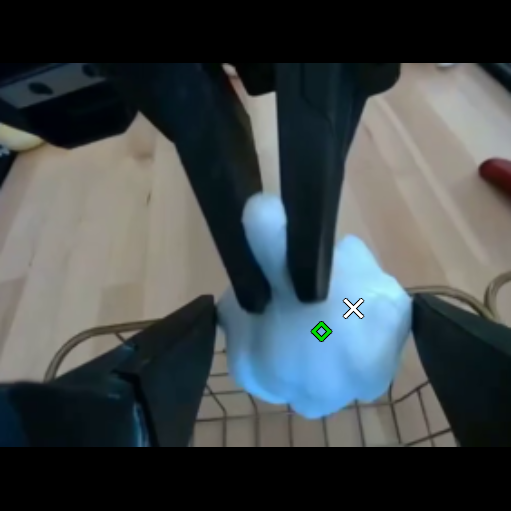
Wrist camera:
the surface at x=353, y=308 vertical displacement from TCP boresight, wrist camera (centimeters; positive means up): 1.3
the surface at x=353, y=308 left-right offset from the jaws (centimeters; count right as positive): 0.8
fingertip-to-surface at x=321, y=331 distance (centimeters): 2.4
